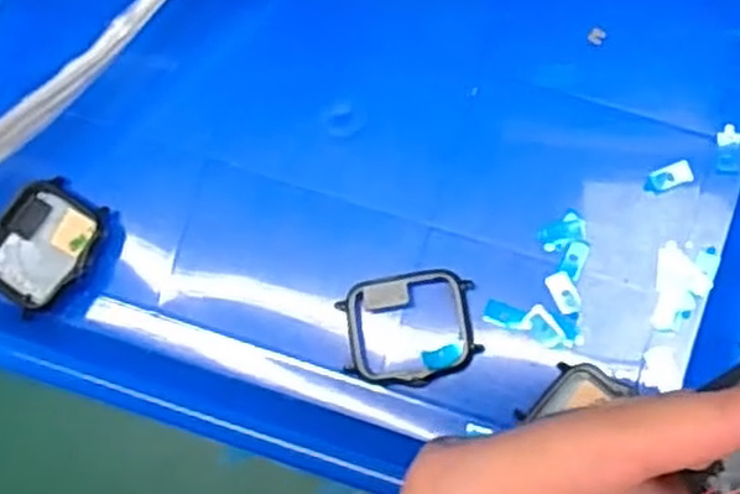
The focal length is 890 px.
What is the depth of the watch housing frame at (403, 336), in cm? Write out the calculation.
Endpoints: (347, 344), (481, 344)
True size: about 4.8 cm
Size in the image = 481 - 347 = 134 px
Depth = focal length * true size / size in the image = 890 * 4.8 / 134 = 31.9 cm
